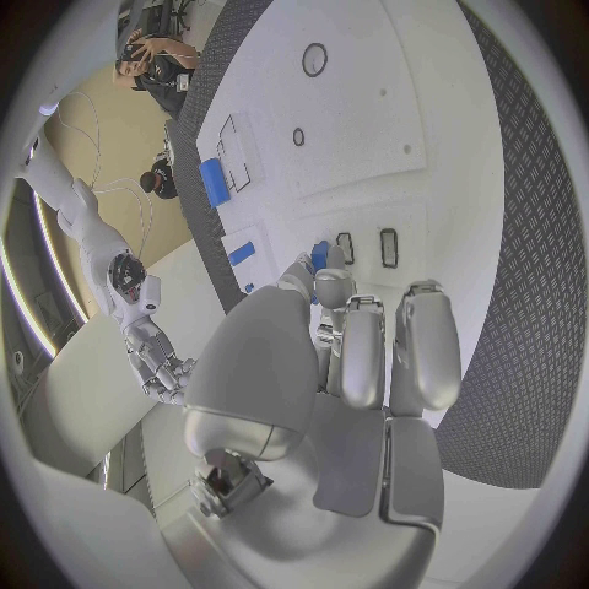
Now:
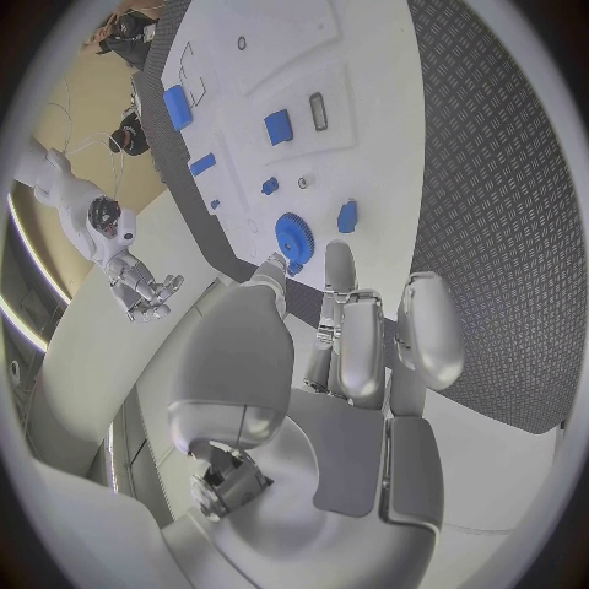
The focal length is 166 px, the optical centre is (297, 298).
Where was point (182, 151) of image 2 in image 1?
[216, 224]
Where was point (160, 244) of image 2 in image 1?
[182, 293]
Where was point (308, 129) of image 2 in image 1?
[373, 261]
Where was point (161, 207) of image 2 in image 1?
[186, 257]
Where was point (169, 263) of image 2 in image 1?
[190, 313]
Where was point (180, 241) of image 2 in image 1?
[203, 293]
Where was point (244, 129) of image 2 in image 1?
[293, 233]
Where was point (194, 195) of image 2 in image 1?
[224, 267]
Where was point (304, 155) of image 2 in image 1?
[363, 282]
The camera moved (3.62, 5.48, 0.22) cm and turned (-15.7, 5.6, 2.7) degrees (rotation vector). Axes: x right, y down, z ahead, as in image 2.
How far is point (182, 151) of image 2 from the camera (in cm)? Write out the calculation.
Match in image 1: (216, 224)
Lens distortion: too large to triangulate
Depth ≈ 26.1 cm
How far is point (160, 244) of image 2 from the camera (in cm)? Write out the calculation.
Match in image 1: (182, 293)
Lens distortion: too large to triangulate
Depth ≈ 104.8 cm
